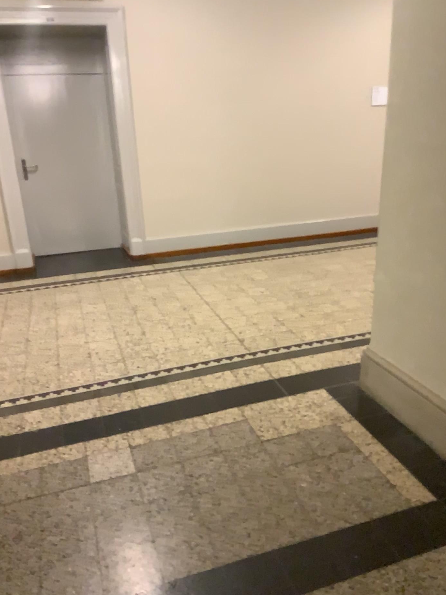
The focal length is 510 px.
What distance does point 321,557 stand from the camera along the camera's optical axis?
181cm

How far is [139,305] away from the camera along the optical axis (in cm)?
427

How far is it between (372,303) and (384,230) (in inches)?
16.9

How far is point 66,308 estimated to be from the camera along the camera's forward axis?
4294mm

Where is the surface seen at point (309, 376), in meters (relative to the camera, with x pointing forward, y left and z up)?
(3.03, -0.51, -0.47)

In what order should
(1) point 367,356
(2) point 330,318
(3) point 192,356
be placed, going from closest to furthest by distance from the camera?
(1) point 367,356 < (3) point 192,356 < (2) point 330,318

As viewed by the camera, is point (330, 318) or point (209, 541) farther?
point (330, 318)

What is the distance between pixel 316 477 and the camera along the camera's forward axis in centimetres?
219

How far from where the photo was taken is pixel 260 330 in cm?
368

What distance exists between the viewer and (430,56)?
206 cm

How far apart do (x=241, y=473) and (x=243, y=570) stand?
0.50 meters

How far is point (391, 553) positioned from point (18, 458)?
65.5 inches

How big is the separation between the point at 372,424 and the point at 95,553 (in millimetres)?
1411

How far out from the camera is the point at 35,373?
10.5ft

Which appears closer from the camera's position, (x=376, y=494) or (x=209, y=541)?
(x=209, y=541)

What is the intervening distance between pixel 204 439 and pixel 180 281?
251 cm

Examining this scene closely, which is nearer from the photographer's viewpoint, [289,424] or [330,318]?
[289,424]

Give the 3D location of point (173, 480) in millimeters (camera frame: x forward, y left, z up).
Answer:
(2217, 214, -791)

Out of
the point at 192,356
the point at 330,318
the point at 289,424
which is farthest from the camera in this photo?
the point at 330,318

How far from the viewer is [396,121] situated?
7.54 ft

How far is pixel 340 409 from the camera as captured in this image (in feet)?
8.78

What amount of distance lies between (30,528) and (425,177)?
2156 mm

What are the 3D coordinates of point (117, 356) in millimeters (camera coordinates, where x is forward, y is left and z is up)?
(3375, 696, -392)
